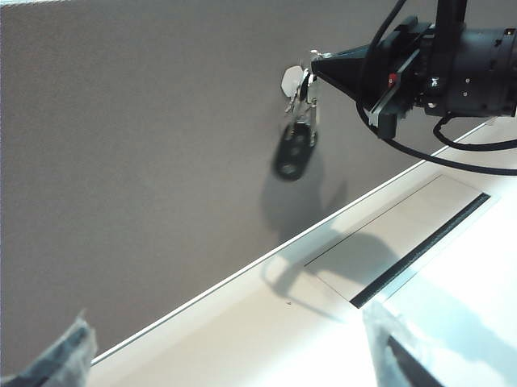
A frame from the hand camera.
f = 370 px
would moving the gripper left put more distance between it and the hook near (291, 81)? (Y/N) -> Y
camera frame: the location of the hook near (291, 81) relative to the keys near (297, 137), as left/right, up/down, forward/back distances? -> 0.4 in to the left, 2.0 in up, 1.9 in back
